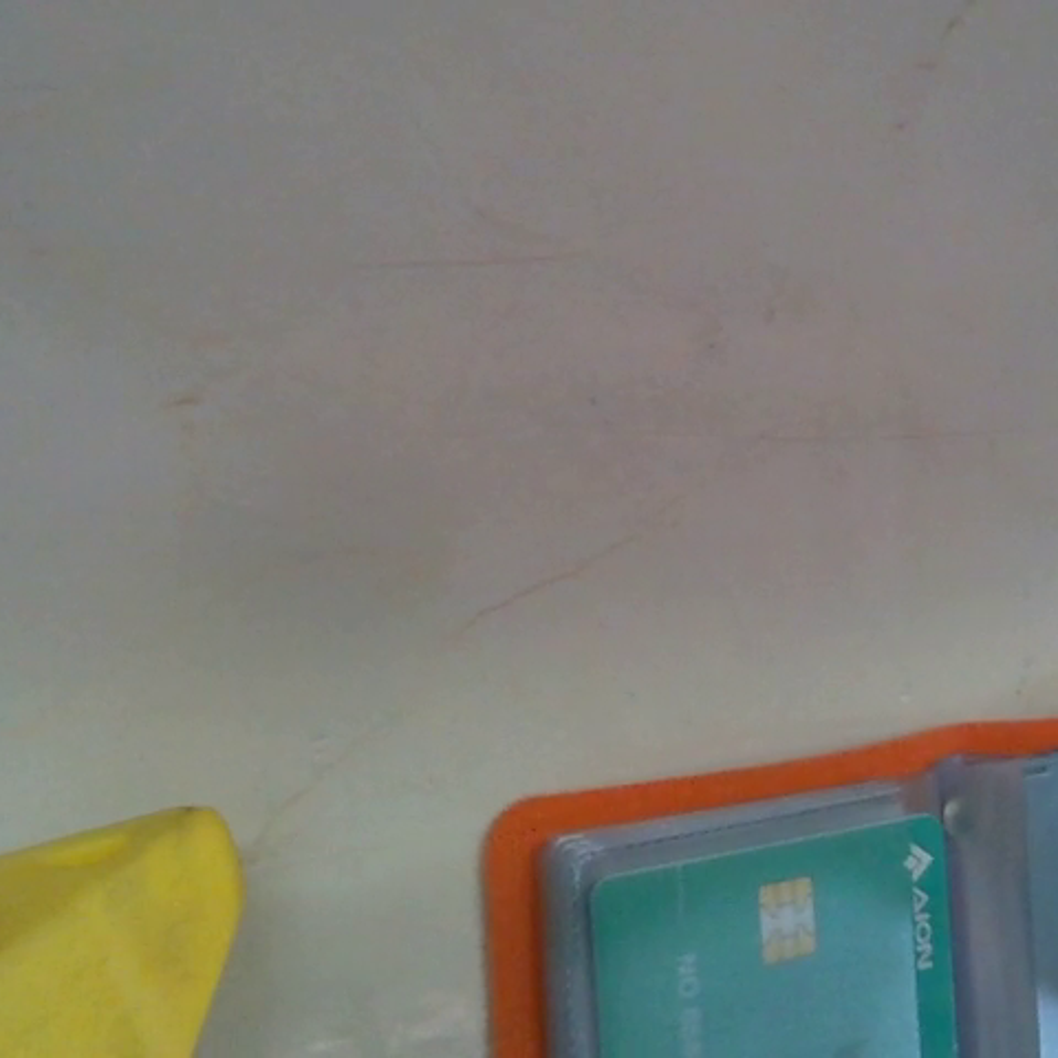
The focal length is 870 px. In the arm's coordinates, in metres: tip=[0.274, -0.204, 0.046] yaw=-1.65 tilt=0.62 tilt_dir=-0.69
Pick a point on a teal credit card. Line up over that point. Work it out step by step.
Teal credit card: at (792, 948)
Where the gripper would land: (585, 785)
Offset right in the image ≈ 0.026 m
Offset up in the image ≈ -0.023 m
Image right, in the arm's axes = (cos(yaw), sin(yaw)) = (cos(-1.65), sin(-1.65)) = (-0.079, -0.997)
Image up, in the arm's axes = (-sin(yaw), cos(yaw)) = (0.997, -0.079)
Move = offset right · image right + offset up · image up = 0.026 · (-0.079, -0.997) + (-0.023) · (0.997, -0.079) = (-0.025, -0.024) m
New position = tip + move = (0.274, -0.204) + (-0.025, -0.024) = (0.249, -0.228) m
Length of the move = √((-0.025)² + (-0.024)²) = 0.035 m
Lined up to begin with (within 0.02 m)? 0.035 ≥ 0.02, so no
